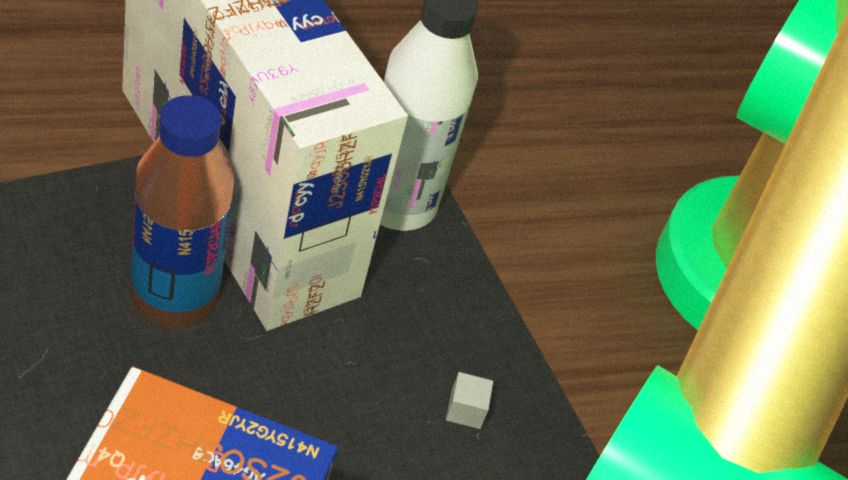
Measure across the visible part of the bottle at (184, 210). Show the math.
Physical span ≈ 4.9 cm
Edges: (134, 208), (229, 213)
Apparent span = sqrt((229 - 134)^2 + (213 - 208)^2) = 95 px
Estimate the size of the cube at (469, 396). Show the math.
Physical span ≈ 2.8 cm
Edges: (463, 424), (475, 376)
Apparent span = sqrt((475 - 463)^2 + (424 - 376)^2) = 49 px
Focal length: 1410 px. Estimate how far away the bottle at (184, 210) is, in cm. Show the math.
Depth = focal length * physical span / apparent span = 1410 * 4.9 / 95 = 72.7 cm
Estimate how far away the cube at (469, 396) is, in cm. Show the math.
Depth = focal length * physical span / apparent span = 1410 * 2.8 / 49 = 80.6 cm
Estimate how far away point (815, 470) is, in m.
0.62
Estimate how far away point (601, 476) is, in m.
0.61
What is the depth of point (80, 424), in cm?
74.8
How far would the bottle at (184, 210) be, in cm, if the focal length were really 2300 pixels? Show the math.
Depth = focal length * physical span / apparent span = 2300 * 4.9 / 95 = 118.6 cm
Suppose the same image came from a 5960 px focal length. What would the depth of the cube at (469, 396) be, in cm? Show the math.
Depth = focal length * physical span / apparent span = 5960 * 2.8 / 49 = 340.6 cm
